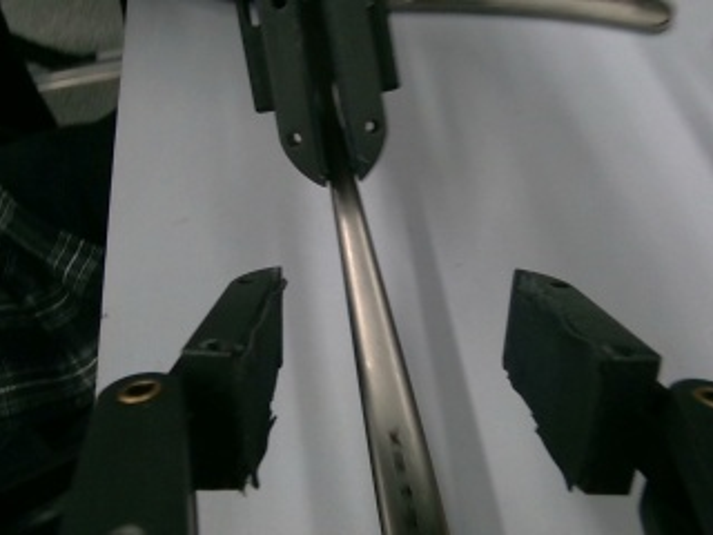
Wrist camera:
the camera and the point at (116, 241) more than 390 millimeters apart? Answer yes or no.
No
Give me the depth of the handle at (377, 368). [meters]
It's 0.102 meters away.
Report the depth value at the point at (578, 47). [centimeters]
Depth: 20.6 centimeters.
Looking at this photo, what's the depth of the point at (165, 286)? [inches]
Somewhere near 6.8 inches.
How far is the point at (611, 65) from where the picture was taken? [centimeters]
The depth is 20.1 centimeters.
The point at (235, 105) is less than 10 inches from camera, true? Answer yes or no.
Yes
